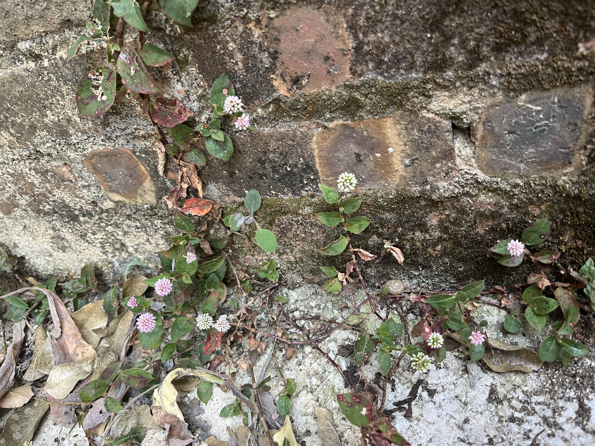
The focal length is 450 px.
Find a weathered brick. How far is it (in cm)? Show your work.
Pixel: (387, 151)
Opposite edges: (316, 153), (453, 147)
Size in the image = sqrt((453 - 316)**2 + (153 - 147)**2) = 137 px
True size ~ 8.6 cm
Distance from the camera = focal length * true size / size in the image = 450 * 8.6 / 137 = 28.2 cm
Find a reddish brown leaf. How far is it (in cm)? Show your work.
Pixel: (168, 112)
Opposite edges: (148, 109), (192, 115)
Size in the image = sqrt((192 - 148)**2 + (115 - 109)**2) = 44 px
True size ~ 2.9 cm
Distance from the camera = focal length * true size / size in the image = 450 * 2.9 / 44 = 29.7 cm
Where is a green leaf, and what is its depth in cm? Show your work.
Pixel: (96, 91)
Opposite edges: (85, 115), (107, 68)
Size in the image = sqrt((107 - 85)**2 + (115 - 68)**2) = 52 px
True size ~ 3.4 cm
Distance from the camera = focal length * true size / size in the image = 450 * 3.4 / 52 = 29.4 cm
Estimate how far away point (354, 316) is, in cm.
32.7
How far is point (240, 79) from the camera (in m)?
0.28
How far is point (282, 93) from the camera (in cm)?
27.6
